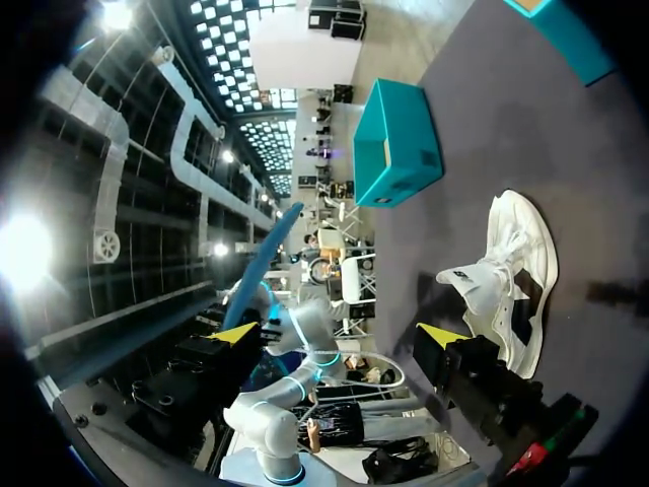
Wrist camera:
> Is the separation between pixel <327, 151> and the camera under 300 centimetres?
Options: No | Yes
No
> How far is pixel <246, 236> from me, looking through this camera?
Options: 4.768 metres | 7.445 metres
7.445 metres
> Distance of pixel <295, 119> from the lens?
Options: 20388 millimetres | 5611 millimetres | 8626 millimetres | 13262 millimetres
5611 millimetres
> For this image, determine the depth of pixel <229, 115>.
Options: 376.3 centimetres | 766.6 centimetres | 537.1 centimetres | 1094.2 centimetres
537.1 centimetres
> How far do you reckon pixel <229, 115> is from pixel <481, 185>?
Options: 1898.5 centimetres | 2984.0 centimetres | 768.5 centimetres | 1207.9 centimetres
768.5 centimetres
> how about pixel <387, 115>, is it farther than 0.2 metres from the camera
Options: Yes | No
Yes
